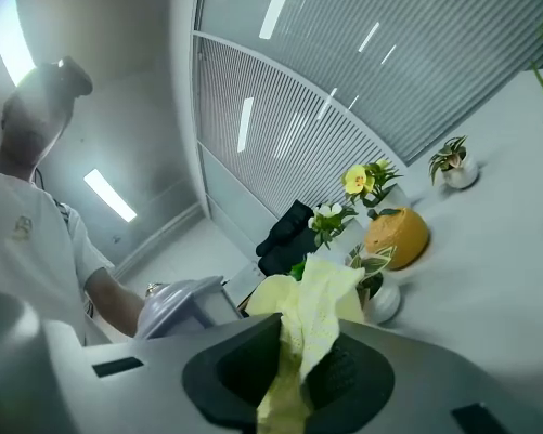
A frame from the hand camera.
Tell me by how much the point at [250, 201] is farther from the camera than the point at [363, 191]. (in metres) Leave out the unit.
=> 1.49
Tell me by how much the point at [150, 224] is farther from the camera than the point at [409, 110]. (in metres) Leave out the unit.
=> 2.53
Tell me by how much the point at [261, 265] is farther from the camera than the point at [225, 144]. (in metres) Leave out the unit.
=> 0.26
